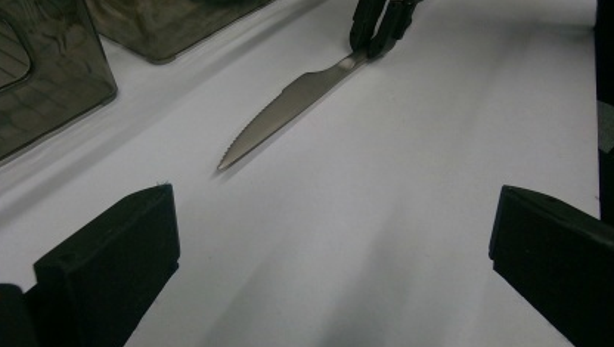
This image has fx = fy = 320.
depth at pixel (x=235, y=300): 0.13m
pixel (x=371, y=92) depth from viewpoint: 0.22m
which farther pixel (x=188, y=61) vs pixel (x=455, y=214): Pixel (x=188, y=61)
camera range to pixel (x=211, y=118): 0.19m
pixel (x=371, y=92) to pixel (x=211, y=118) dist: 0.11m
